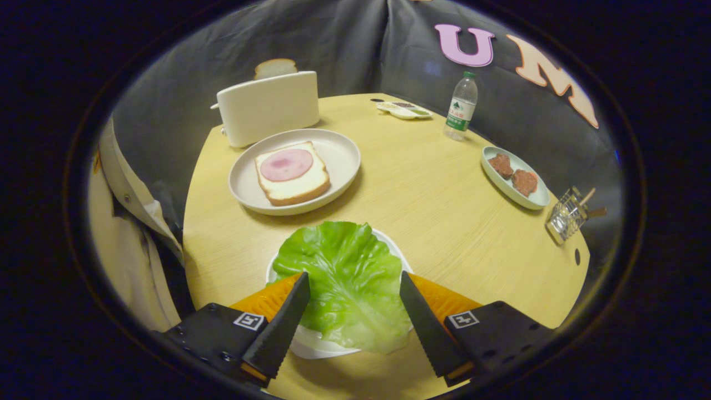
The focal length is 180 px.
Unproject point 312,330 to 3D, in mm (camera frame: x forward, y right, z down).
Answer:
(115, -39, 129)

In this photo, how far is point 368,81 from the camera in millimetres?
772

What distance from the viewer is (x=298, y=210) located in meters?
0.208

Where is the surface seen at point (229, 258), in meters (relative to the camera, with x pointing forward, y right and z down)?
(0.176, -0.158, 0.082)

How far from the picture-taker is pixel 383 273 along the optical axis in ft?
0.459

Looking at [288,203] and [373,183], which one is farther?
[373,183]

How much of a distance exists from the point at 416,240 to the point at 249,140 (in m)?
0.386

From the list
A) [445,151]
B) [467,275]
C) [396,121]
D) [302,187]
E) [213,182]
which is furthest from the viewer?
[396,121]

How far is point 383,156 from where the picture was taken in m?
0.328

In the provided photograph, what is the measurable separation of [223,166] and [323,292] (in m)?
0.350

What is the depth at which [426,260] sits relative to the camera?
187 mm

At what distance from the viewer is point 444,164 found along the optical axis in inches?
12.75

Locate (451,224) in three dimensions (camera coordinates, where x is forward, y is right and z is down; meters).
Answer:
(0.223, 0.131, 0.037)

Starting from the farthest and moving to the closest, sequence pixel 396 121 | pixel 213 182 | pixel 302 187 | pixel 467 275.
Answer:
pixel 396 121, pixel 213 182, pixel 302 187, pixel 467 275

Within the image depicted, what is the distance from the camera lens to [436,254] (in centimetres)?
19.2

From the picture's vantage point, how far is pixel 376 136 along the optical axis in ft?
1.269

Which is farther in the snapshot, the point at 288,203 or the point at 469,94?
the point at 469,94

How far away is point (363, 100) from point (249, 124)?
1.571 feet

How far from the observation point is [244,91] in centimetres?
23.8

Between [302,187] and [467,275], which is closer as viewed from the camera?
[467,275]

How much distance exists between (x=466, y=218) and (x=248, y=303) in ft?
0.913

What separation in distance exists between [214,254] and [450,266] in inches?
11.77

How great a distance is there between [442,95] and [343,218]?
0.757 m
